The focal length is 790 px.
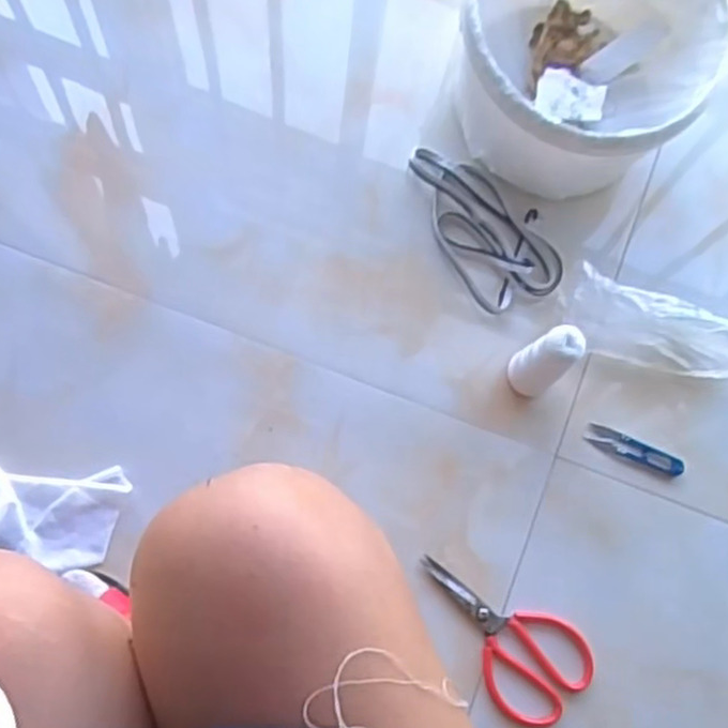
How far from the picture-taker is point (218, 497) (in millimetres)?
323

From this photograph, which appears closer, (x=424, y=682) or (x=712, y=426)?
(x=424, y=682)

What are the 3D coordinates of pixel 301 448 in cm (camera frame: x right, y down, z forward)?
(-5.8, 8.0, 72.7)

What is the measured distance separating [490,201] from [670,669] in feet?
1.595

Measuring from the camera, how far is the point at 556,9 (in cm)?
84.0

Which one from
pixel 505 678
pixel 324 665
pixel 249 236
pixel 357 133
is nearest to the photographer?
pixel 324 665

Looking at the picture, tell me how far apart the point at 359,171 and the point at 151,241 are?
0.211m

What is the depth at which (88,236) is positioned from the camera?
2.481 ft

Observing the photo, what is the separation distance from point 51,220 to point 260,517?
0.547 meters

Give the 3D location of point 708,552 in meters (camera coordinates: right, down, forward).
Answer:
(0.334, 0.184, 0.743)

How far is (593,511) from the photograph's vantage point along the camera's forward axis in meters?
0.739

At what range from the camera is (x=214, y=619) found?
0.960 ft

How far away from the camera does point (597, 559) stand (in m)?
0.732

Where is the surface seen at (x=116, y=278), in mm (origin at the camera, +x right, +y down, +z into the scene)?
(-230, -76, 753)

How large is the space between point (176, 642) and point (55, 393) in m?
0.484

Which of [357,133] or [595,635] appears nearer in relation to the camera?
[595,635]

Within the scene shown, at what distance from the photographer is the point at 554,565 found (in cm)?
72.7

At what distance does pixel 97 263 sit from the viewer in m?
0.753

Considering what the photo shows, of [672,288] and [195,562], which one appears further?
[672,288]

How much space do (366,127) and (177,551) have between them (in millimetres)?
1081

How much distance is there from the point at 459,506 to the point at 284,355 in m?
0.218

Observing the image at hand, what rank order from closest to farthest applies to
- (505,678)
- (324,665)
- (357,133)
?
1. (324,665)
2. (505,678)
3. (357,133)

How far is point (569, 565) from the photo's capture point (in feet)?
2.389
